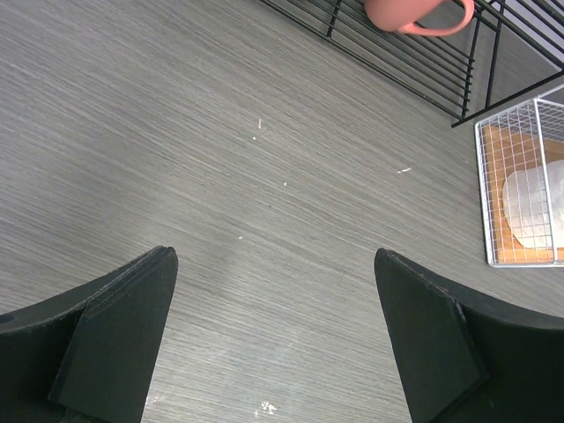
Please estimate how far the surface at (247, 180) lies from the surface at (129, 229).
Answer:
Close to 4.5 in.
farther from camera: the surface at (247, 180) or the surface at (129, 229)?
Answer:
The surface at (247, 180).
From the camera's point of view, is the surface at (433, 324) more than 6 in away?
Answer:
no
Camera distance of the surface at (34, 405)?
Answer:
Approximately 2.5 in.
